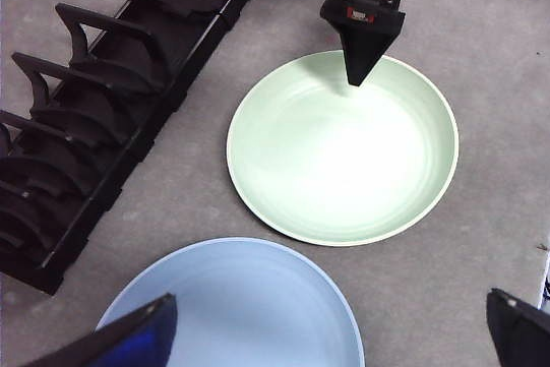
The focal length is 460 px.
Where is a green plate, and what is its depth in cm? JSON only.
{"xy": [340, 157], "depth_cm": 41.8}
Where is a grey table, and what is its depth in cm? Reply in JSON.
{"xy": [507, 122], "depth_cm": 42.3}
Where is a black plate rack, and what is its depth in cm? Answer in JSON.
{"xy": [90, 122], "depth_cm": 42.0}
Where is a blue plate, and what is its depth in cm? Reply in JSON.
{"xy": [243, 354], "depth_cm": 34.4}
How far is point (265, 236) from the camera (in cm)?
39.1
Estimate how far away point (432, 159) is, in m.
0.41
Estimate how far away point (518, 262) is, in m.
0.37
